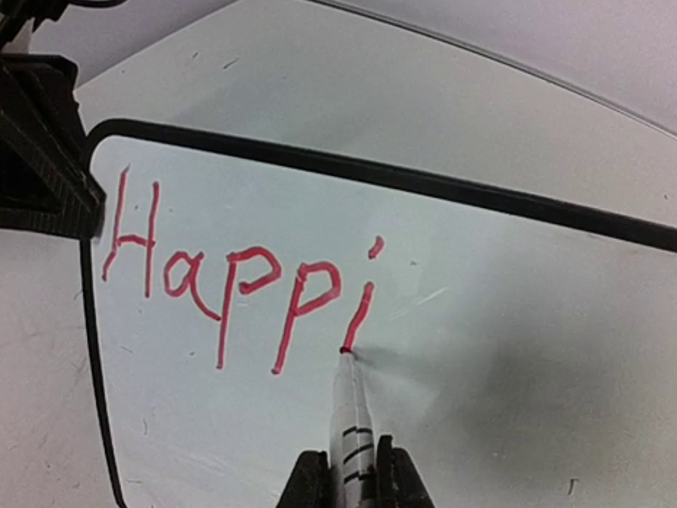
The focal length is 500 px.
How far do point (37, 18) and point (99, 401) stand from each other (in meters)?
0.168

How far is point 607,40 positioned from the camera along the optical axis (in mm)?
455

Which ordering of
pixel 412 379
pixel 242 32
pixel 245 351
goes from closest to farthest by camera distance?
pixel 412 379, pixel 245 351, pixel 242 32

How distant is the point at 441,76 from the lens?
0.512 meters

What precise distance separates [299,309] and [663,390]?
108 mm

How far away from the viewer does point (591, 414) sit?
0.124 m

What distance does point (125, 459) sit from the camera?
21.0 cm

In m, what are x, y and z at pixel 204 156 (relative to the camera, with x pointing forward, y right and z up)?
(0.147, -0.041, 0.029)

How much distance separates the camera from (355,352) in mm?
146

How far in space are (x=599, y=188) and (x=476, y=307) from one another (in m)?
0.331

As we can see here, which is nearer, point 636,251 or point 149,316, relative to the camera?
point 636,251

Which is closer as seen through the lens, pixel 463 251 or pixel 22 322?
pixel 463 251

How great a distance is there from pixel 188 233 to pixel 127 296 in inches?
1.66

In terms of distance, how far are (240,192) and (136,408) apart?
4.38 inches

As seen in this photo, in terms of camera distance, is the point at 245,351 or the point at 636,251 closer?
the point at 636,251

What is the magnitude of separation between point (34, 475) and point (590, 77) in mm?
640

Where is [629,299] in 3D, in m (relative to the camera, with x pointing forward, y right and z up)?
(0.113, 0.074, -0.012)

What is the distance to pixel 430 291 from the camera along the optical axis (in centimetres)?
13.3

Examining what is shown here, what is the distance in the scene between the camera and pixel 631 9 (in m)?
0.413

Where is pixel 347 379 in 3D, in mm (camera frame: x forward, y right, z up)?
(140, 2, -36)

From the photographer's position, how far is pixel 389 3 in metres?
0.629

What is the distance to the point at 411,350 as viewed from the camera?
13.9cm

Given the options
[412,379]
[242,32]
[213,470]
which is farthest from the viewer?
[242,32]
